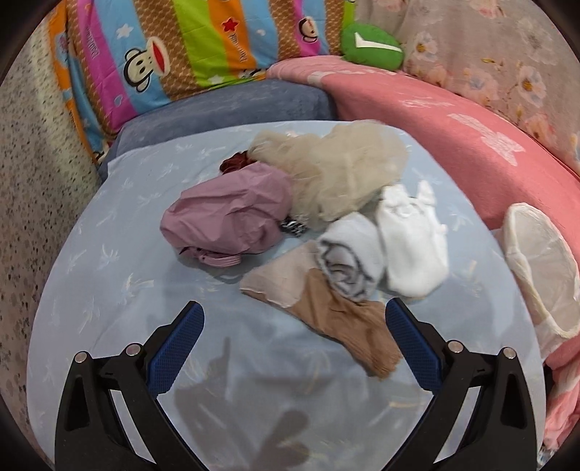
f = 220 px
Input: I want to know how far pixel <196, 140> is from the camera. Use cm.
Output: The camera is 39.2 centimetres from pixel <196, 140>.
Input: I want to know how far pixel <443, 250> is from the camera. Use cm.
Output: The camera is 17.5 centimetres from pixel <443, 250>.
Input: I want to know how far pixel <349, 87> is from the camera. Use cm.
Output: The camera is 54.9 centimetres from pixel <349, 87>.
